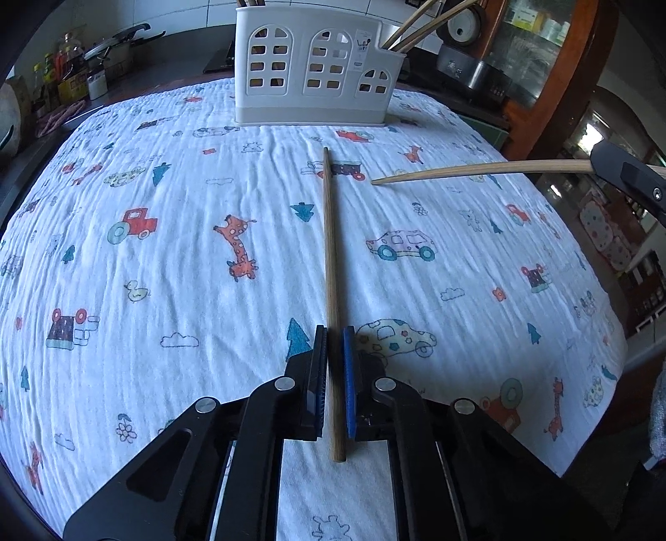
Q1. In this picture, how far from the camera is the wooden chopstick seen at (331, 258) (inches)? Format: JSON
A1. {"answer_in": 5.9}

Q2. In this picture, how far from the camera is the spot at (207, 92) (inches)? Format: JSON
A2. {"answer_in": 11.9}

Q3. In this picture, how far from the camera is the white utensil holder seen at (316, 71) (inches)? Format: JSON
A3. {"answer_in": 8.2}

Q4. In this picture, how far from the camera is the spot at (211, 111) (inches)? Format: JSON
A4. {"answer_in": 10.2}

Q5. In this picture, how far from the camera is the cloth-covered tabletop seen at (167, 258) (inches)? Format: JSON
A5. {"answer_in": 5.2}

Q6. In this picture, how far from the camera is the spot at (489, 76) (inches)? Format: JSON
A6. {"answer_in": 24.6}

